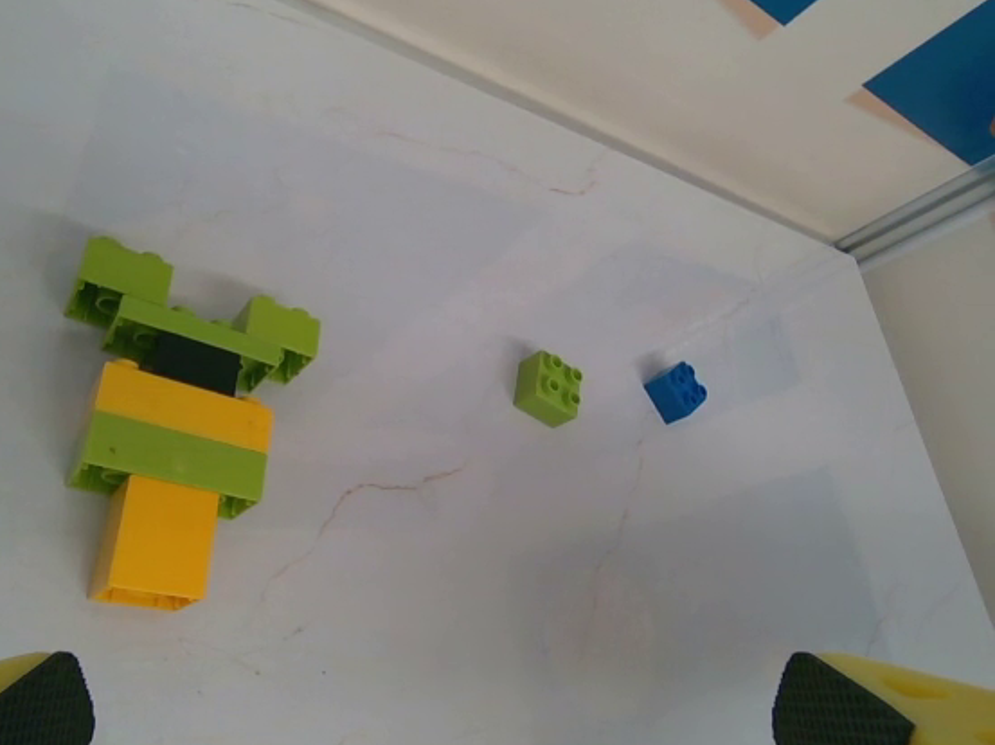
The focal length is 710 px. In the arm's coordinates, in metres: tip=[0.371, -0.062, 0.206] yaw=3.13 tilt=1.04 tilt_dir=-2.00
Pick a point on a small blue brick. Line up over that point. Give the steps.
Small blue brick: at (677, 394)
Spot straight below the gripper: (110, 741)
Offset right in the picture ≈ 0.313 m
Offset up in the picture ≈ 0.215 m
Picture right, in the arm's axes = (cos(yaw), sin(yaw)) = (cos(3.13), sin(3.13)) = (-1.000, 0.012)
Picture up, in the arm's axes = (-sin(yaw), cos(yaw)) = (-0.012, -1.000)
Move = offset right × picture right + offset up × picture up = 0.313 × (-1.000, 0.012) + 0.215 × (-0.012, -1.000) = (-0.316, -0.211) m
Target = tip + move = (0.371, -0.062) + (-0.316, -0.211) = (0.055, -0.273) m
Length of the move = √((-0.316)² + (-0.211)²) = 0.380 m
Lined up before moving (within 0.02 m)? 0.380 ≥ 0.02, so no
